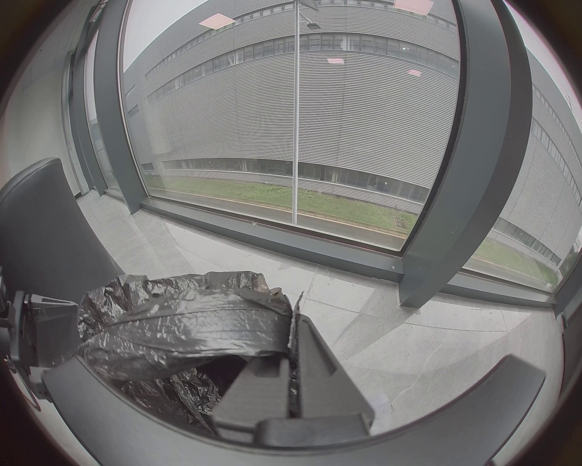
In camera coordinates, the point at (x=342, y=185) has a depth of 40 cm.
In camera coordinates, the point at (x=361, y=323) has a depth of 33 cm.
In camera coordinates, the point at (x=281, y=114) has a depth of 34 cm.
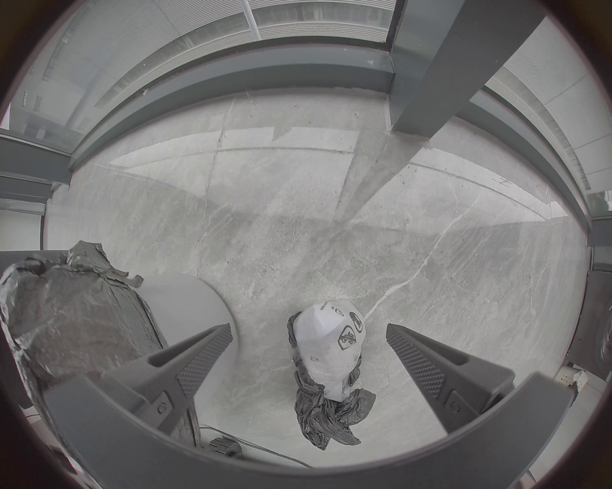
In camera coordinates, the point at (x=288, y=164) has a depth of 20 cm.
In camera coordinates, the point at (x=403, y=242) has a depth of 19 cm.
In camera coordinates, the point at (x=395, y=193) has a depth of 19 cm.
